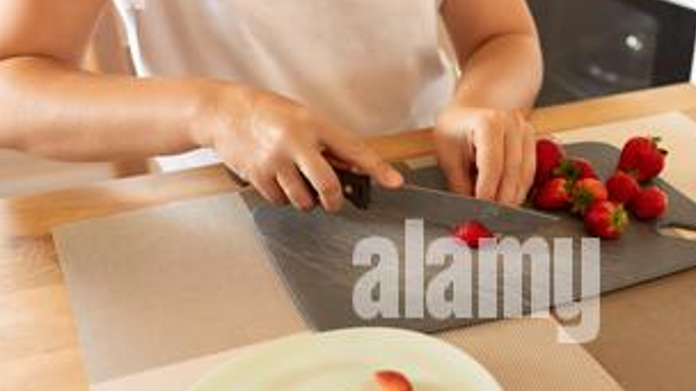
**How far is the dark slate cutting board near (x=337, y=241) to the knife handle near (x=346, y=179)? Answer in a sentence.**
That's roughly 1.8 inches.

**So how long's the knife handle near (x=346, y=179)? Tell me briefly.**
About 4.1 inches.

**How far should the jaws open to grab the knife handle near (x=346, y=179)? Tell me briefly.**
roughly 1.1 inches

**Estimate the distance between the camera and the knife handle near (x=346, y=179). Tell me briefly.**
About 41.4 inches from the camera.

